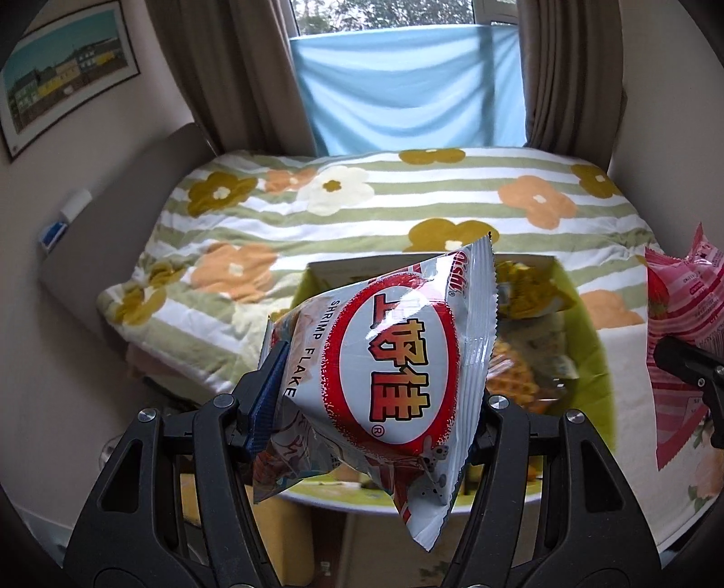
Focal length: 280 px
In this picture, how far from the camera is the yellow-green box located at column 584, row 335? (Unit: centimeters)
roughly 22 cm
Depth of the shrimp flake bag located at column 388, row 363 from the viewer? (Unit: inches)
roughly 3 in
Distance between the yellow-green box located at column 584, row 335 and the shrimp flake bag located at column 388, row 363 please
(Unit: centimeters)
roughly 27 cm
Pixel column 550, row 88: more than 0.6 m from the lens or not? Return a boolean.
true
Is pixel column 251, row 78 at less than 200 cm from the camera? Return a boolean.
true
